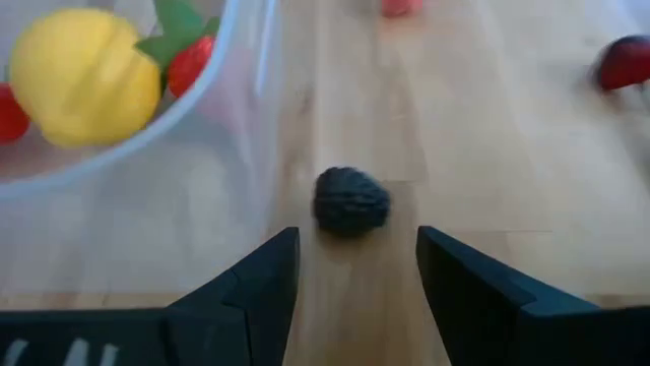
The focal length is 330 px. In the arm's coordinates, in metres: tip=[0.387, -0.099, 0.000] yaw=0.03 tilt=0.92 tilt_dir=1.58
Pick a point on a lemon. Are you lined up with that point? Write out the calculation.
Lemon: at (84, 80)
Spot straight below the gripper: (360, 253)
Gap right in the picture ~ -0.092 m
Gap up in the picture ~ 0.044 m
Picture right, in the arm's axes = (cos(yaw), sin(yaw)) = (cos(0.03), sin(0.03)) = (1.000, 0.030)
Picture up, in the arm's axes = (-sin(yaw), cos(yaw)) = (-0.030, 1.000)
Move = gap right * picture right + gap up * picture up = -0.092 * (1.000, 0.030) + 0.044 * (-0.030, 1.000) = (-0.093, 0.041) m
New position = tip + move = (0.387, -0.099) + (-0.093, 0.041) = (0.294, -0.058) m
Distance to move = sqrt((-0.093)**2 + 0.041**2) = 0.102 m
Lined up (within 0.02 m)? 0.102 >= 0.02, so no
